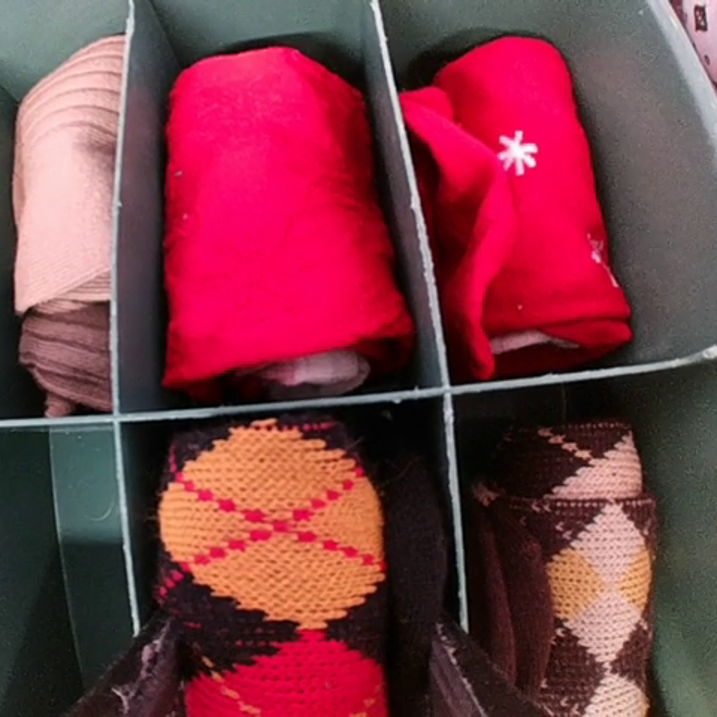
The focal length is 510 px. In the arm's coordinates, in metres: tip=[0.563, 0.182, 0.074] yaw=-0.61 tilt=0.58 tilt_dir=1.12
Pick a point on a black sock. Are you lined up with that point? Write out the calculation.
Black sock: at (414, 545)
Where the gripper would land: (300, 627)
Error right in the image ≈ 0.021 m
Error up in the image ≈ 0.020 m
Image right, in the arm's axes = (cos(yaw), sin(yaw)) = (cos(-0.61), sin(-0.61)) = (0.820, -0.573)
Image up, in the arm's axes = (-sin(yaw), cos(yaw)) = (0.573, 0.820)
Move = error right · image right + error up · image up = 0.021 · (0.820, -0.573) + 0.020 · (0.573, 0.820) = (0.029, 0.004) m
Goal = tip + move = (0.563, 0.182) + (0.029, 0.004) = (0.592, 0.186) m
Distance to move = √(0.029² + 0.004²) = 0.029 m
Lined up (within 0.02 m)? 0.029 ≥ 0.02, so no
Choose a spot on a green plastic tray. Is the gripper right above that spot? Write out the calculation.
Green plastic tray: at (0, 568)
Where the gripper would land: (300, 627)
Error right in the image ≈ -0.089 m
Error up in the image ≈ 0.000 m
Image right, in the arm's axes = (cos(yaw), sin(yaw)) = (cos(-0.61), sin(-0.61)) = (0.820, -0.573)
Image up, in the arm's axes = (-sin(yaw), cos(yaw)) = (0.573, 0.820)
Move = error right · image right + error up · image up = -0.089 · (0.820, -0.573) + 0.000 · (0.573, 0.820) = (-0.073, 0.051) m
Goal = tip + move = (0.563, 0.182) + (-0.073, 0.051) = (0.490, 0.233) m
Distance to move = √((-0.073)² + 0.051²) = 0.089 m
Lined up (within 0.02 m)? 0.089 ≥ 0.02, so no
